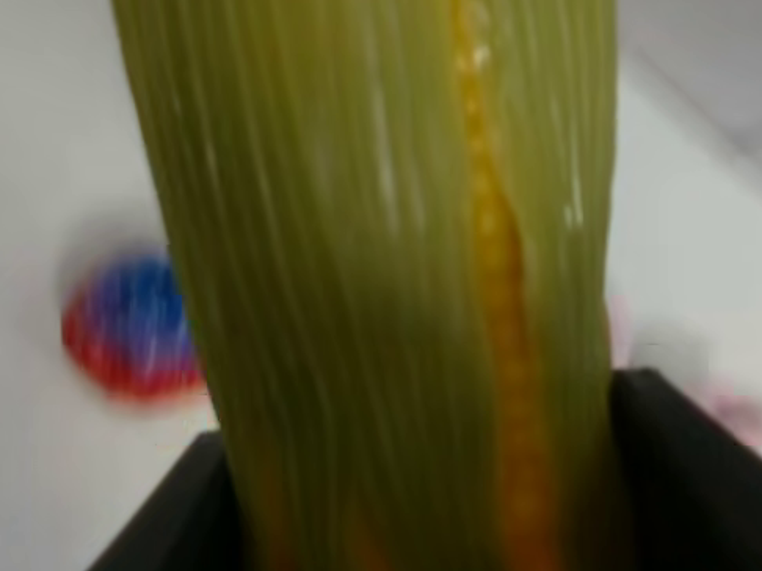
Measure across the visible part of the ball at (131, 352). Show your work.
True size ≈ 5.2 cm
Edges: (106, 265), (145, 401)
Size in the image = √((145 - 106)² + (401 - 265)²) = 141 px
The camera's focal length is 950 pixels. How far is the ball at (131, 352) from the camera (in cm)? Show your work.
Depth = focal length × true size / size in the image = 950 × 5.2 / 141 = 35.0 cm
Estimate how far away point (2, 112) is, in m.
0.409
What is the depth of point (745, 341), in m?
0.485
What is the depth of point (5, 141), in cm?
40.7
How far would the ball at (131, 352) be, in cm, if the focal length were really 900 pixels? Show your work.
Depth = focal length × true size / size in the image = 900 × 5.2 / 141 = 33.2 cm
